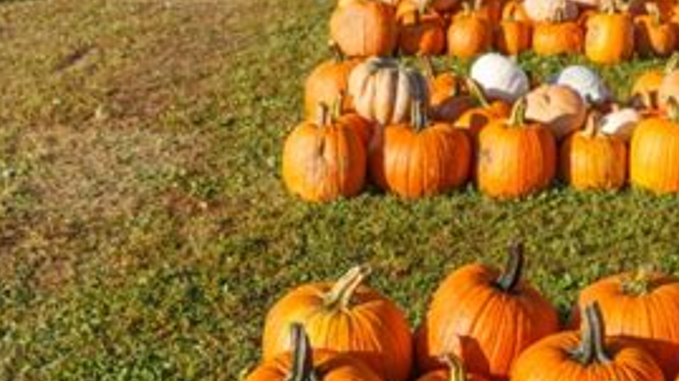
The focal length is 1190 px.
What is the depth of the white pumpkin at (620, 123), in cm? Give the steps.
Opposite edges: (601, 119), (641, 119)
Real span ≈ 26.9 cm
Apparent span = 641 - 601 = 40 px
Depth = focal length · real span / apparent span = 1190 · 26.9 / 40 = 800.3 cm
